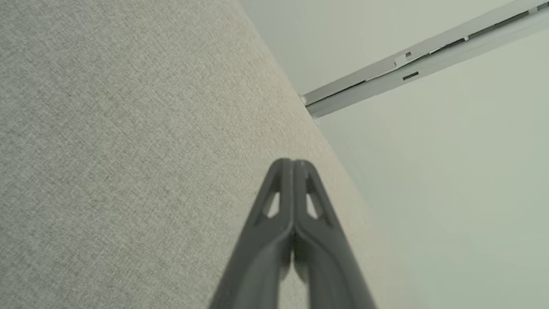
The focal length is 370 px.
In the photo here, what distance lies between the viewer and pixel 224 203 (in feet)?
0.900

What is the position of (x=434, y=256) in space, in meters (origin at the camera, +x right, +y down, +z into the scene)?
(0.503, 0.321, 1.143)

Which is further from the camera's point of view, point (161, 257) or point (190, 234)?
point (190, 234)

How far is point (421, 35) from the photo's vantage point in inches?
30.03

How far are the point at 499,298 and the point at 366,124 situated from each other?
80.7cm

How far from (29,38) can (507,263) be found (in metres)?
1.304

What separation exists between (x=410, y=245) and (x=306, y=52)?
0.694m

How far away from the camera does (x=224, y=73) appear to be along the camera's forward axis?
0.335 m

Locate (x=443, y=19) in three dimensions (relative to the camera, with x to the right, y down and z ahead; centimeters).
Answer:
(34.3, -27.6, 73.4)

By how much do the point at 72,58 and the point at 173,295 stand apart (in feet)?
0.485

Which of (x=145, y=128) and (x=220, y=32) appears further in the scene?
(x=220, y=32)

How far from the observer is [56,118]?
18.7cm

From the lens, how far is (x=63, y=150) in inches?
7.29

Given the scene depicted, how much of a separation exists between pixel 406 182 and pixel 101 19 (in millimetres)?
912

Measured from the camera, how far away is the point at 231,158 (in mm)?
298

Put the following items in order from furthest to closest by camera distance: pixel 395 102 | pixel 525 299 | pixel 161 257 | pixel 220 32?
pixel 525 299 > pixel 395 102 > pixel 220 32 > pixel 161 257

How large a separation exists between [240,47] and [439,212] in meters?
0.872

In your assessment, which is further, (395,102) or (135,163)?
(395,102)

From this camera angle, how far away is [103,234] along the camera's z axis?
0.190m

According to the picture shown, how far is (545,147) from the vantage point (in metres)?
0.857

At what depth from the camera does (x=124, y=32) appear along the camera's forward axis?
0.244 m

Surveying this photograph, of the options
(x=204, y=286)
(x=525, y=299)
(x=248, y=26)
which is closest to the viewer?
(x=204, y=286)

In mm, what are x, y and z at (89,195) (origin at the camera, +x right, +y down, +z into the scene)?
(-96, 21, 190)
